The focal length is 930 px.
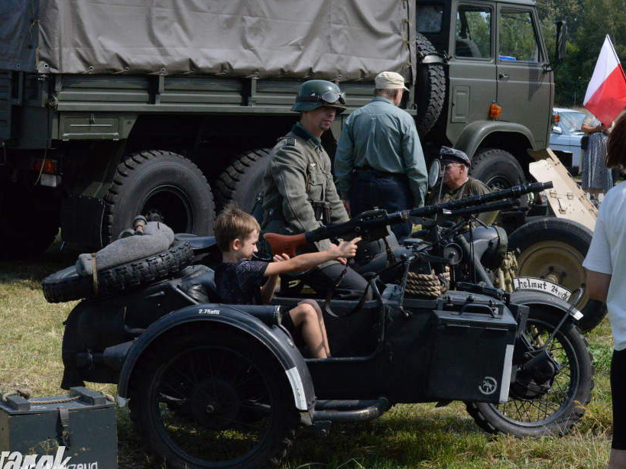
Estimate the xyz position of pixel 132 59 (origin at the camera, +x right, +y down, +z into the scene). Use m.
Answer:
(-1.47, -1.43, 7.62)

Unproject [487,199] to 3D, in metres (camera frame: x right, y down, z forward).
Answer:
(0.76, -0.15, 4.04)

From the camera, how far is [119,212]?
7808mm

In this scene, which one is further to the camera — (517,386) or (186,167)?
(186,167)

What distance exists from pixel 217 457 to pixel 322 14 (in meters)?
5.57

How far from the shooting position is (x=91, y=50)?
739 cm

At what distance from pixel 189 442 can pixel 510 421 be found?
5.09 feet

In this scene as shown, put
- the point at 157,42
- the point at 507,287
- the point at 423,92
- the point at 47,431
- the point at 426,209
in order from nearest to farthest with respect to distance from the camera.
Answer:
1. the point at 47,431
2. the point at 426,209
3. the point at 507,287
4. the point at 157,42
5. the point at 423,92

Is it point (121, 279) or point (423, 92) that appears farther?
point (423, 92)

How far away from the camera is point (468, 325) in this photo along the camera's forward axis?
3.96 meters

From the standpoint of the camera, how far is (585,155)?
12119 mm

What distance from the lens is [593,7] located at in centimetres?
4689

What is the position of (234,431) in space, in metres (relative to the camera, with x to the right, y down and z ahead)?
(-0.35, 0.87, 4.12)

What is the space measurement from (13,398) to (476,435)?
2.23 meters

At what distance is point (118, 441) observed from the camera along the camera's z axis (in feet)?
14.9

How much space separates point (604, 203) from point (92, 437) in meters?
2.01

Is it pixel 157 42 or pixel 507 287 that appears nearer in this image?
pixel 507 287

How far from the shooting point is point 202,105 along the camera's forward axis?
808 cm

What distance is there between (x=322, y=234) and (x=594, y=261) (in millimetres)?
1425

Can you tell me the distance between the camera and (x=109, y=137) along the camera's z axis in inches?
298

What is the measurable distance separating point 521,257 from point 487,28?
13.4ft

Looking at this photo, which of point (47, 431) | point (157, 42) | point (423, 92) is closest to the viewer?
point (47, 431)

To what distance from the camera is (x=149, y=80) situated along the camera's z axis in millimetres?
7831
